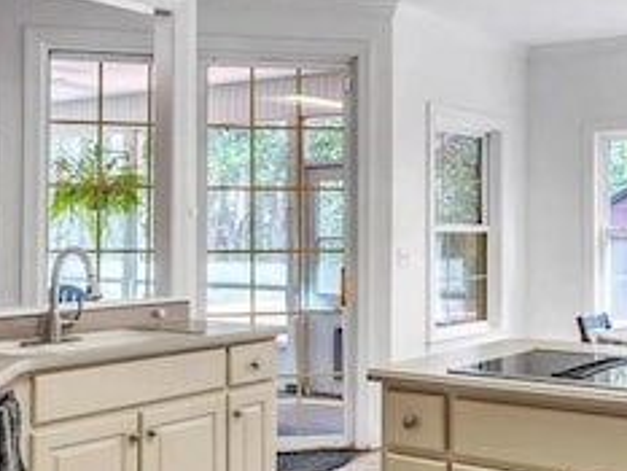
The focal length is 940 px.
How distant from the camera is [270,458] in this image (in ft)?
13.0

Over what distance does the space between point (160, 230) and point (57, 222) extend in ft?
2.86

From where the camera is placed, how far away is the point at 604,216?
21.0ft

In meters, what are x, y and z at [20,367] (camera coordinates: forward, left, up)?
(3.02, 0.85, -0.39)

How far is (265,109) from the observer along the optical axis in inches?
214

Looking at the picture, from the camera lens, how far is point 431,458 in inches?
98.7

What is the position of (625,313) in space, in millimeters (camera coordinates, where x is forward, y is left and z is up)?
(6316, -2186, -550)

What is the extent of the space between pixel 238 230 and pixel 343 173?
666 mm

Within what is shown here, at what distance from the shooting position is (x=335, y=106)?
18.0 ft

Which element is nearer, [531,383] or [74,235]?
[531,383]

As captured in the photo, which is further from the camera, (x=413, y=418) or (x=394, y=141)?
(x=394, y=141)

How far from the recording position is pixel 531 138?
666 cm

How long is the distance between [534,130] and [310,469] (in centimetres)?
301

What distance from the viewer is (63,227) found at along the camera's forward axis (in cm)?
494

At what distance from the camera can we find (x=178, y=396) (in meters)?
3.56

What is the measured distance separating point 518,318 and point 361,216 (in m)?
1.86

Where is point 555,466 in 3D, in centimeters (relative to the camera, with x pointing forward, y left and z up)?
(226, -60, -57)

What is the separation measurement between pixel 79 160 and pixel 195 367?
1.76 metres

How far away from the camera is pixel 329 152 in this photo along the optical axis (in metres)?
5.47

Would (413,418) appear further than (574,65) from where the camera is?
No

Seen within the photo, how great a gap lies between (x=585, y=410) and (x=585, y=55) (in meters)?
4.67

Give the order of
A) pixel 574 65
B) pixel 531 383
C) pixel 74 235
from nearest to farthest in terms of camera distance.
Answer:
pixel 531 383 → pixel 74 235 → pixel 574 65

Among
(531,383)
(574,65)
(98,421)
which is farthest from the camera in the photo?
(574,65)
